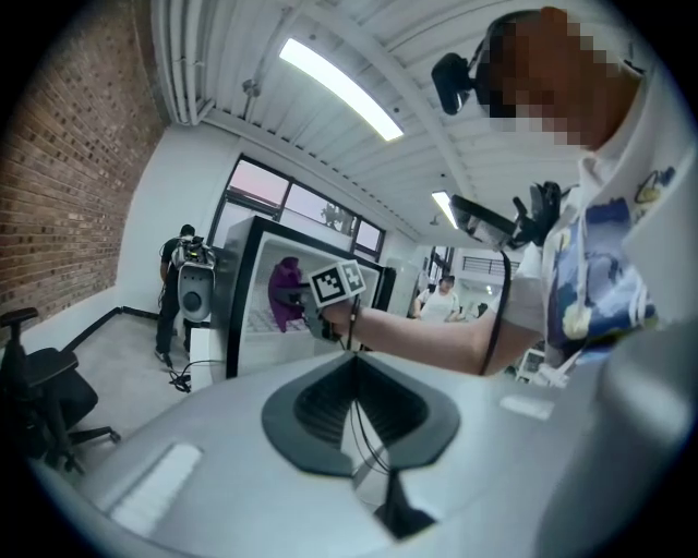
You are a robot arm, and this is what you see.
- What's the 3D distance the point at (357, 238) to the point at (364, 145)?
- about 185cm
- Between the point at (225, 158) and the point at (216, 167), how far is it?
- about 16cm
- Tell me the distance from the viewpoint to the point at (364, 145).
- about 168cm
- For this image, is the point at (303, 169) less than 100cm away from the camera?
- no
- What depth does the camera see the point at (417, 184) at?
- about 217cm
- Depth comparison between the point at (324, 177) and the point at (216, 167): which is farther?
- the point at (324, 177)
